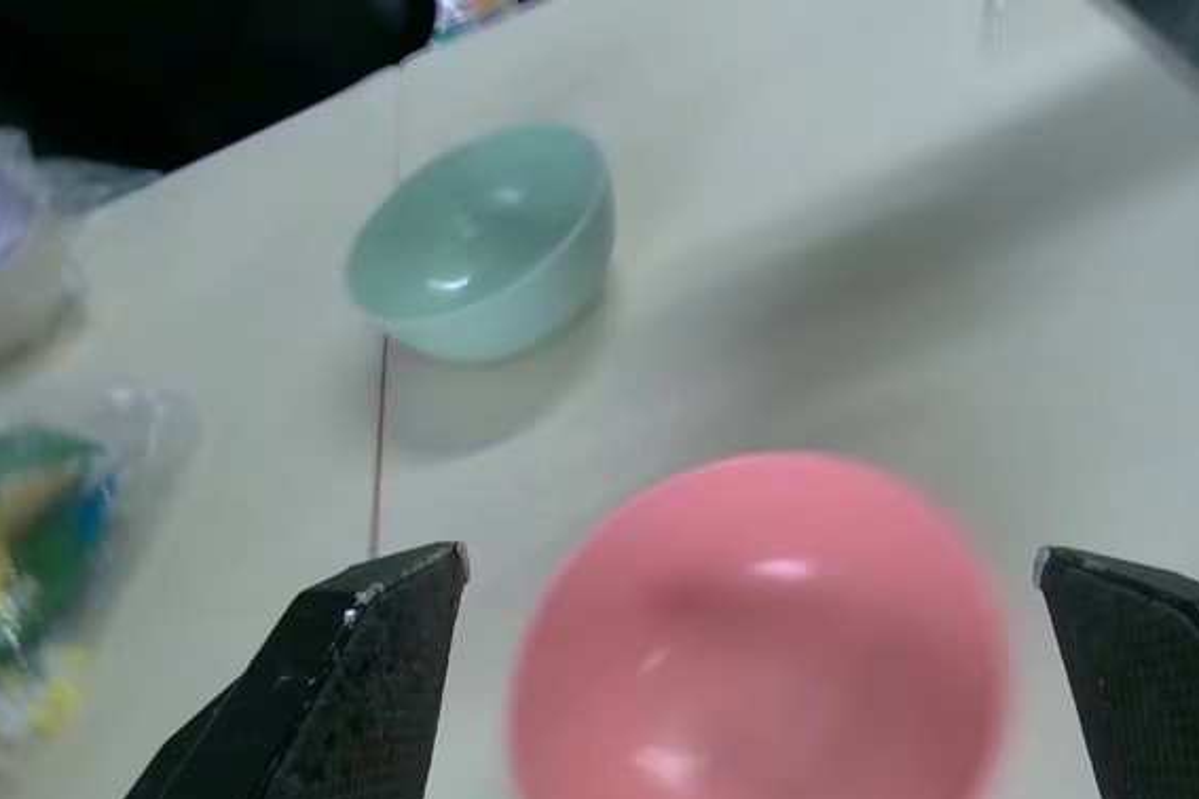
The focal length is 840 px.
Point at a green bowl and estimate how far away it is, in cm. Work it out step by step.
Location: (481, 258)
Endpoints: (364, 312), (610, 189)
Size in the image = √((610 − 364)² + (312 − 189)²) = 275 px
Physical size ≈ 11.3 cm
Distance from the camera = focal length × physical size ÷ size in the image = 840 × 11.3 ÷ 275 = 34.5 cm
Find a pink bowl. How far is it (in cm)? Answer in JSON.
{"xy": [762, 675], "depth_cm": 23.5}
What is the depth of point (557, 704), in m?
0.22
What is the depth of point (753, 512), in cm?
23.0
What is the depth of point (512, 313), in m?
0.32
